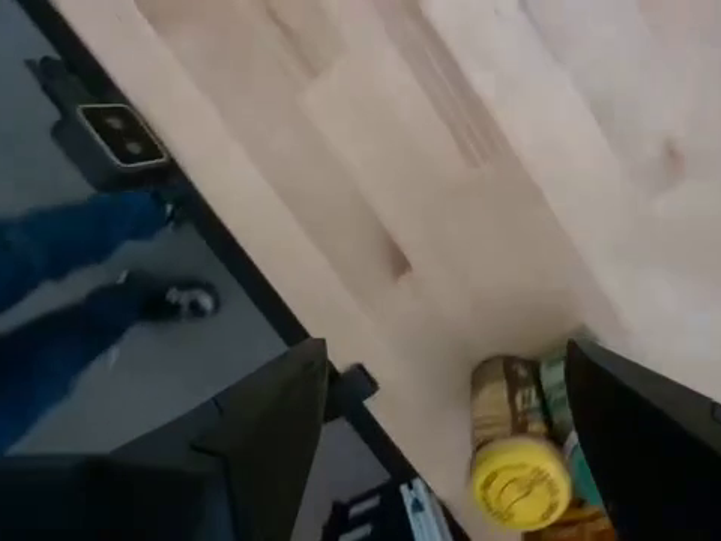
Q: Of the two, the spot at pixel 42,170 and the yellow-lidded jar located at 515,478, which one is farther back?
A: The spot at pixel 42,170.
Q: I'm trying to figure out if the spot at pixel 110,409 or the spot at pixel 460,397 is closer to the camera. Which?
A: The spot at pixel 460,397.
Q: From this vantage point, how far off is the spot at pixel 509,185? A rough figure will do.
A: 29 centimeters.
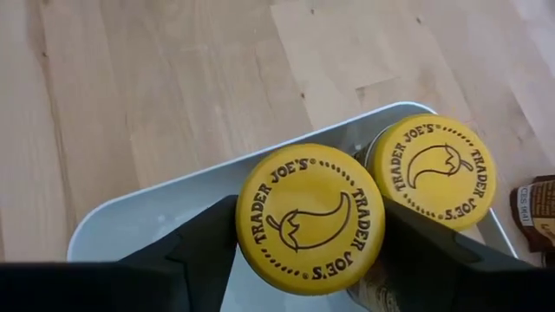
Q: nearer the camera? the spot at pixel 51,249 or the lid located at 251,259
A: The lid located at 251,259.
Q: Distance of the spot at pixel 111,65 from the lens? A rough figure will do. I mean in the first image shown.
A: 33 centimeters.
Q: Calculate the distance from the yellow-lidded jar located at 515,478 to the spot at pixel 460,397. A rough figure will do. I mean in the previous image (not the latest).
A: 11 centimeters.
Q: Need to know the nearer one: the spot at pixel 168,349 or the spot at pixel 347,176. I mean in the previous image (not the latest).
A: The spot at pixel 347,176.
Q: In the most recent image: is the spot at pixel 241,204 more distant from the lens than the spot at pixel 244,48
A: No.
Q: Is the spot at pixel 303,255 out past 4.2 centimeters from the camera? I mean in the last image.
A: Yes.
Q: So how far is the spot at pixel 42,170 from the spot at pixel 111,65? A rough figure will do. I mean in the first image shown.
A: 118 centimeters.
